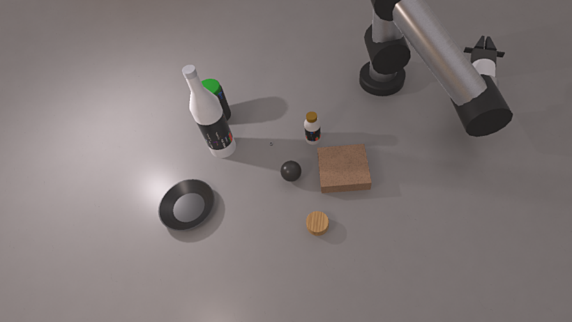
The vector from the bottle @ (209, 115) to the plate @ (186, 205) has a length of 0.252 metres.
From the look of it, the plate @ (186, 205) is 0.934 metres from the camera.
The z-distance from the camera to the surface at (495, 128) is 0.866 metres.
